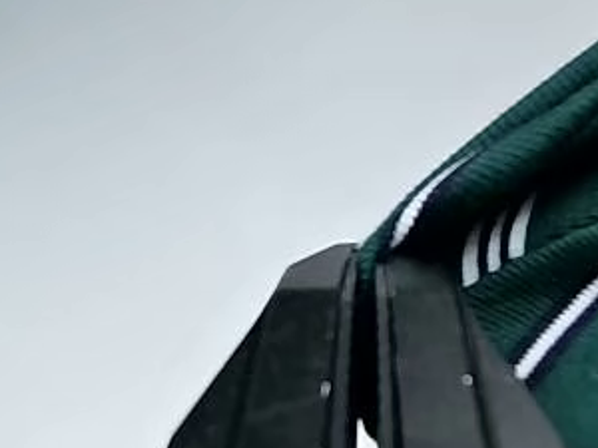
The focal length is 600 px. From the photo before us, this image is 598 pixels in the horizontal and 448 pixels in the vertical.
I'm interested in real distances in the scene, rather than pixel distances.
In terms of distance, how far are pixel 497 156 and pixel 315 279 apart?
2.9cm

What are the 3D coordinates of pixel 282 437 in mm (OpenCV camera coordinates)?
(-2, 21, 61)

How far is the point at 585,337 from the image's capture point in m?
0.084

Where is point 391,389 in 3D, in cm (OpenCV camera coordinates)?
(1.0, 1.8, 6.5)

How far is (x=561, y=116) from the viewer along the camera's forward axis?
0.079 m

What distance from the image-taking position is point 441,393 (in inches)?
2.46

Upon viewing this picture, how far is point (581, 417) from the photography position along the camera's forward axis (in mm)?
81

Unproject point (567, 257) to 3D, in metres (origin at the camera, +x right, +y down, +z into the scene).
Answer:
(0.038, 0.005, 0.083)

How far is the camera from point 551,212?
0.084m

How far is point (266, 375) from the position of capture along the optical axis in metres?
0.067

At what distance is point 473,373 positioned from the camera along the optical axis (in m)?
0.064

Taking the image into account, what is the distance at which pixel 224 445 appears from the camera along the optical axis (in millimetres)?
61

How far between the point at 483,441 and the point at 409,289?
0.022m

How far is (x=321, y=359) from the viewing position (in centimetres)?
6.8

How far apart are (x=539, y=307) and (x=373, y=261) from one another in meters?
0.024
